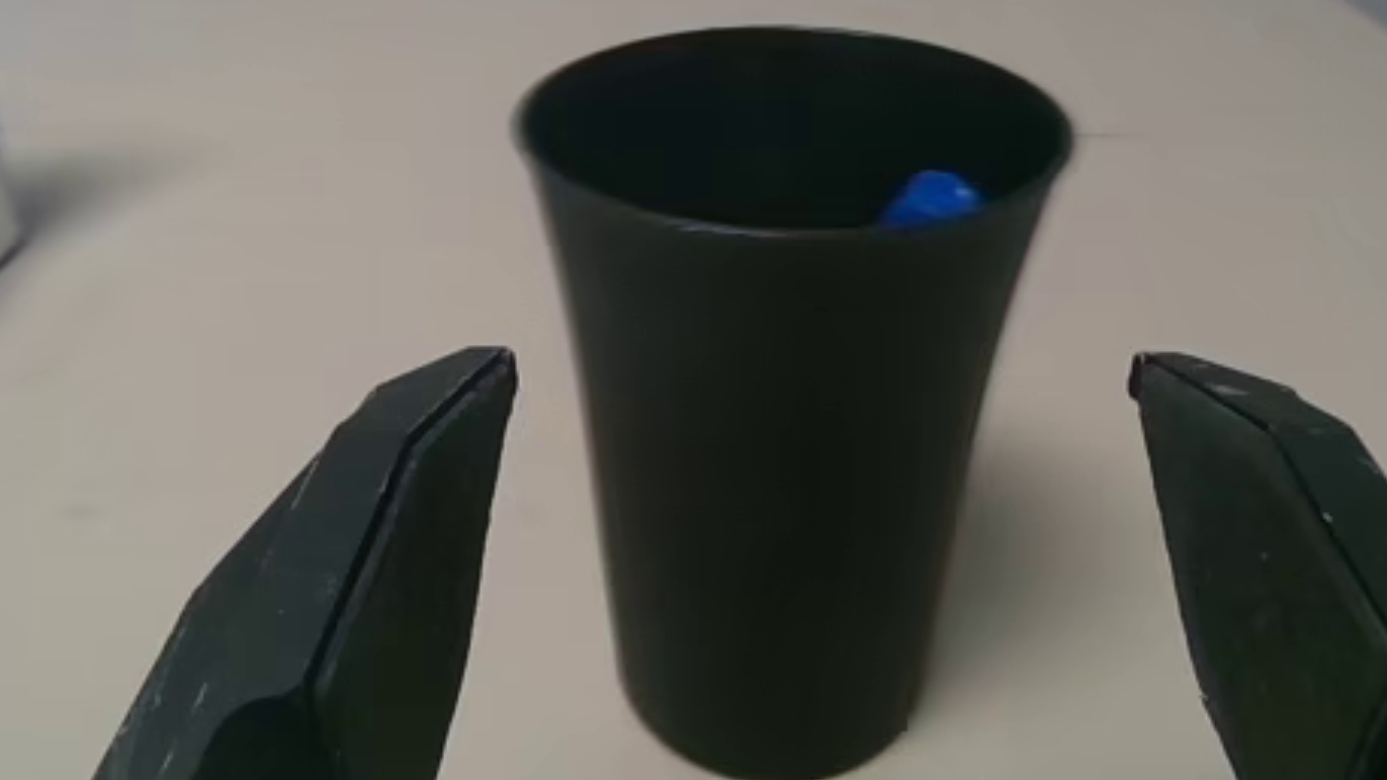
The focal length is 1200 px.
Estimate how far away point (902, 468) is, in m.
0.18
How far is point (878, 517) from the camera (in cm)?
18.2
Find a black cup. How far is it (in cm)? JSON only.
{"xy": [790, 390], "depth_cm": 16.3}
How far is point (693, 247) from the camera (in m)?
0.15
